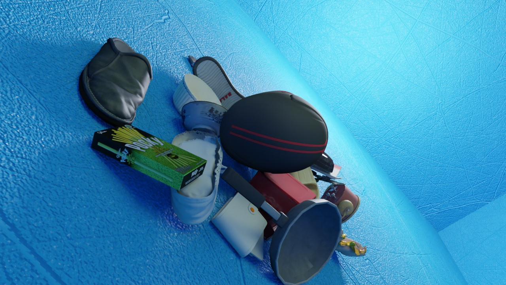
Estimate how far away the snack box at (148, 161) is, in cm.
54.3
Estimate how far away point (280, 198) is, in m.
0.742
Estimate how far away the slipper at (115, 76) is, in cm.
65.9
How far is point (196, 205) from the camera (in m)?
0.603
